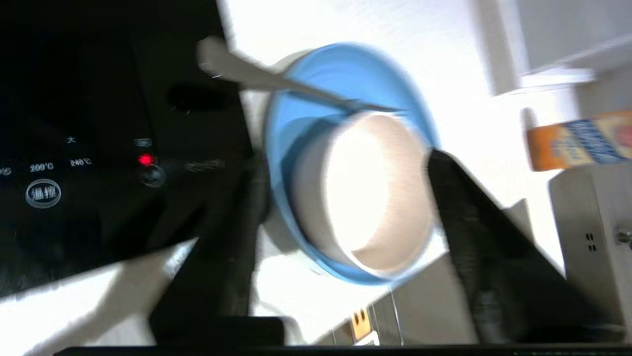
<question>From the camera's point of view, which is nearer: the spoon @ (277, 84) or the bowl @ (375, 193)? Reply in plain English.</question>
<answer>Between the spoon @ (277, 84) and the bowl @ (375, 193), the lens is nearest to the spoon.</answer>
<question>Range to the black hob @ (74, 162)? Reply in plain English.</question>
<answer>Looking through the camera, the black hob @ (74, 162) is about 15.8 centimetres away.</answer>
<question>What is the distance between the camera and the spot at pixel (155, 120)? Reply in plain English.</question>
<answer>The photo places the spot at pixel (155, 120) at a depth of 18.0 centimetres.</answer>
